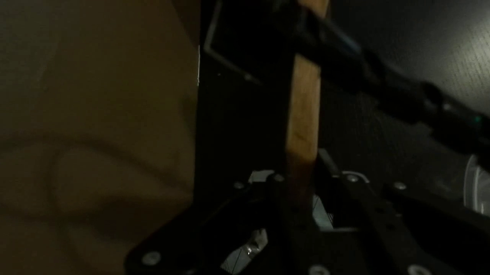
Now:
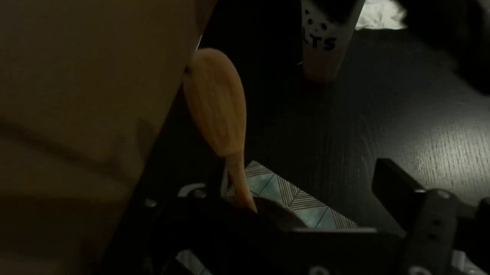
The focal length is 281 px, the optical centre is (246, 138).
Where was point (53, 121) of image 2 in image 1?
[115, 182]
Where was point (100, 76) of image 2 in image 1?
[132, 131]
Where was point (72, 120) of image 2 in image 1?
[127, 174]
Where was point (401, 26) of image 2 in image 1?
out of view
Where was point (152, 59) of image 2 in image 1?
[166, 92]
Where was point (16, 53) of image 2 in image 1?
[72, 150]
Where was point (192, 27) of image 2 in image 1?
[188, 43]
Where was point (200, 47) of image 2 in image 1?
[201, 56]
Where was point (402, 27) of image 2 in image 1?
out of view
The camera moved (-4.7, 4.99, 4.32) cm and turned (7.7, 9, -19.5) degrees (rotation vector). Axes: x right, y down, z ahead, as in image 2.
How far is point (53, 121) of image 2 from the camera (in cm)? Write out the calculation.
In image 1: (115, 182)
Lens distortion: small
With the camera's turn undone = (115, 182) rotated by (-7.7, -9, 19.5) degrees = (39, 167)
Shift in y = 167 - 121 = 46 px
Pixels from centre = 167 - 138 = 29 px
Depth = (focal length · move down - pixels from centre · move ahead) / shift = (281 · 4.99 - 29 · 4.32) / 46 = (1402.19 - 125.28) / 46 = 1276.91 / 46 = 27.8 cm
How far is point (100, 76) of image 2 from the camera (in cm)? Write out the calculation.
In image 1: (132, 131)
Lens distortion: small
With the camera's turn undone = (132, 131) rotated by (-7.7, -9, 19.5) degrees = (81, 121)
Shift in y = 121 - 76 = 45 px
Pixels from centre = 121 - 138 = -17 px
Depth = (focal length · move down - pixels from centre · move ahead) / shift = (281 · 4.99 - (-17) · 4.32) / 45 = (1402.19 - (-73.44)) / 45 = 1475.63 / 45 = 32.8 cm
